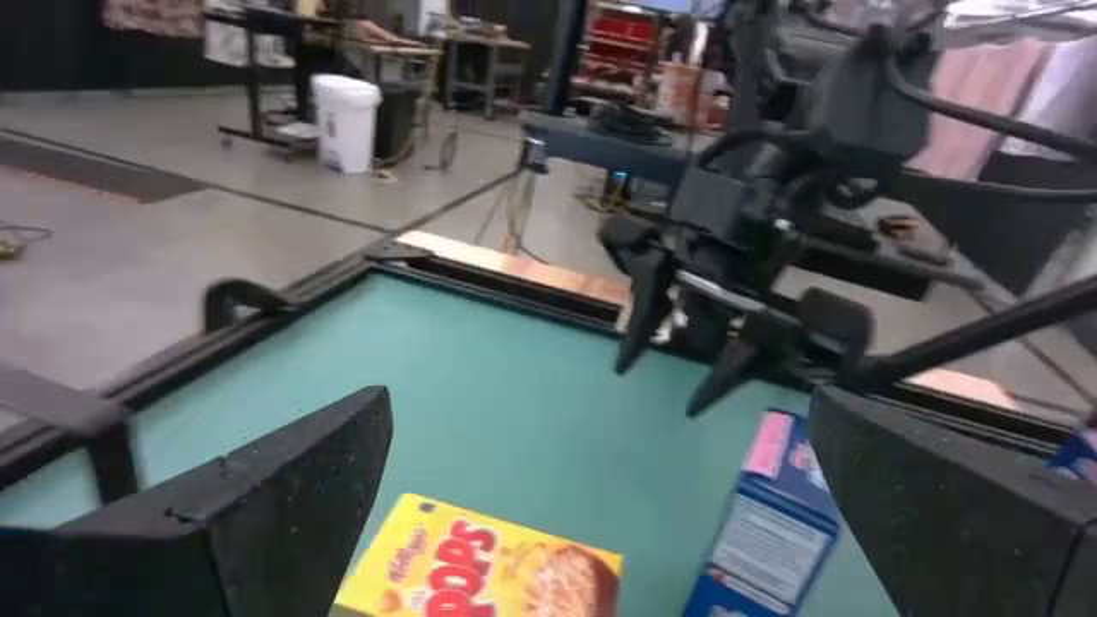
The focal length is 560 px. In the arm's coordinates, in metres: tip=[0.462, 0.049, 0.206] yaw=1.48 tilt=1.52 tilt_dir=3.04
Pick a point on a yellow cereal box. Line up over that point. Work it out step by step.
Yellow cereal box: pixel (455, 564)
Where the gripper would land: below the image
Error right in the image ≈ -0.028 m
Error up in the image ≈ 0.103 m
Image right, in the arm's axes = (cos(yaw), sin(yaw)) = (cos(1.48), sin(1.48)) = (0.091, 0.996)
Image up, in the arm's axes = (-sin(yaw), cos(yaw)) = (-0.996, 0.091)
Move = error right × image right + error up × image up = -0.028 × (0.091, 0.996) + 0.103 × (-0.996, 0.091) = (-0.105, -0.019) m
New position = tip + move = (0.462, 0.049) + (-0.105, -0.019) = (0.357, 0.030) m
Distance to move = √((-0.105)² + (-0.019)²) = 0.107 m
Lined up already (within 0.02 m)? 0.107 ≥ 0.02, so no
